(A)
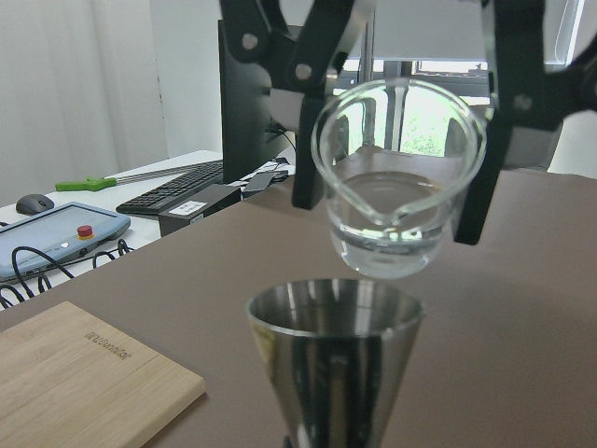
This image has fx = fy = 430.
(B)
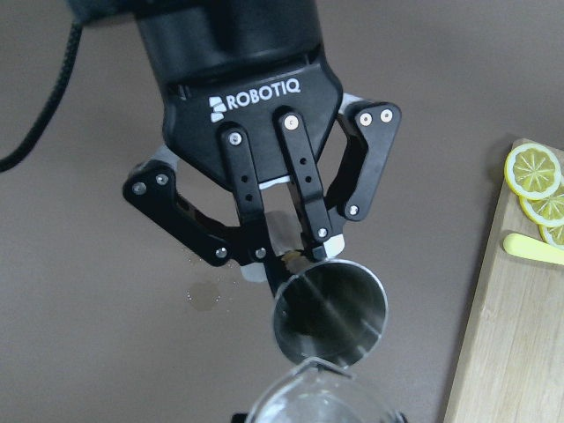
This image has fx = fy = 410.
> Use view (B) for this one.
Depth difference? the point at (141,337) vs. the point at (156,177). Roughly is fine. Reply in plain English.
Something like 21 cm.
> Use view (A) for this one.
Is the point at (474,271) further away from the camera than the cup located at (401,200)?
Yep.
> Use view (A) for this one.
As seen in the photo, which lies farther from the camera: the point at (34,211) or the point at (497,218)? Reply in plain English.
That's the point at (34,211).
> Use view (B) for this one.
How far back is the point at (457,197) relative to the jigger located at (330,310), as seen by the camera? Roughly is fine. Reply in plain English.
Around 24 cm deeper.
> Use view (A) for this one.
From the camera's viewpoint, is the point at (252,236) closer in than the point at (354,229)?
Nope.
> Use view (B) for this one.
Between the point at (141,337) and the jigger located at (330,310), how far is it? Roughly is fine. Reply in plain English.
~27 cm
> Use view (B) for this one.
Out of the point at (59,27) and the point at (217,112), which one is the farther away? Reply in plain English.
Looks like the point at (59,27).
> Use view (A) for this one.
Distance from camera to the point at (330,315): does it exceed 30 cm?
Nope.
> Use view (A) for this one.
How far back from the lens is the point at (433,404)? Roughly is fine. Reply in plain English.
About 41 cm from the camera.
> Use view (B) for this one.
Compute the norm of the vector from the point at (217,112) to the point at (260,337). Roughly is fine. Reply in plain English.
~28 cm
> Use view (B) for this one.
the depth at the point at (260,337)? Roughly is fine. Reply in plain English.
Roughly 40 cm from the viewpoint.
